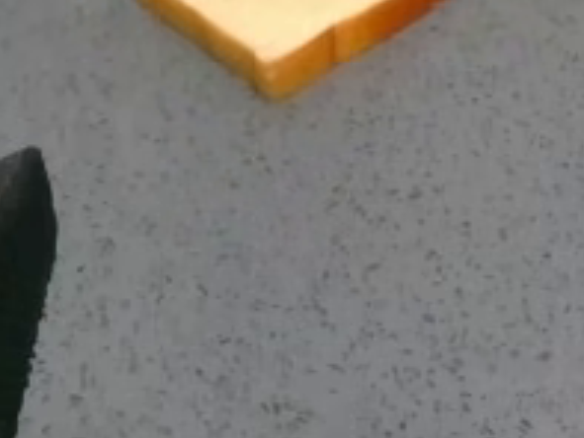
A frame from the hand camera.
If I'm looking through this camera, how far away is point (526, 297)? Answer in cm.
32.9 centimeters

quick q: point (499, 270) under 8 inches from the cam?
nope

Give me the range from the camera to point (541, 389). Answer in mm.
303 millimeters

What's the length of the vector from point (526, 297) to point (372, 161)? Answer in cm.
8.9 centimeters

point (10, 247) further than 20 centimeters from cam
nope

